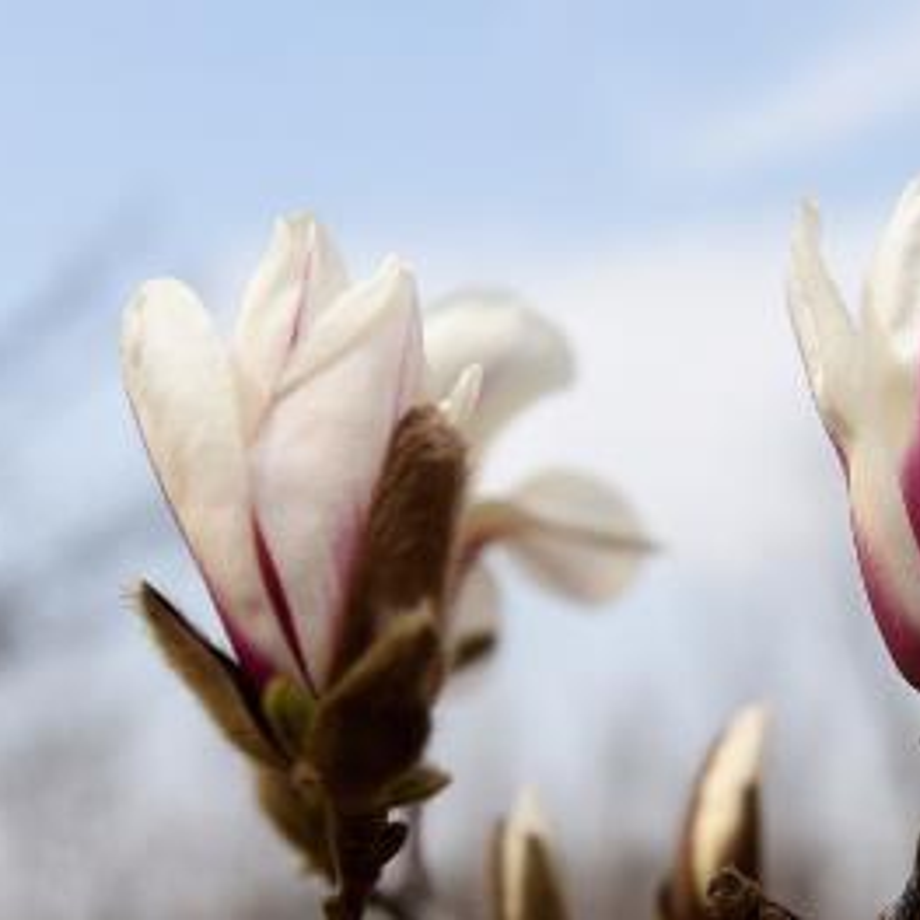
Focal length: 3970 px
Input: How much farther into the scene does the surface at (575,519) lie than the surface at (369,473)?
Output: about 0.166 meters
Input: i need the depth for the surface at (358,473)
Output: about 0.469 meters
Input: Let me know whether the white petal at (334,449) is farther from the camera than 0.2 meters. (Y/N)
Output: Y
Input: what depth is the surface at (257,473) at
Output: about 0.470 meters
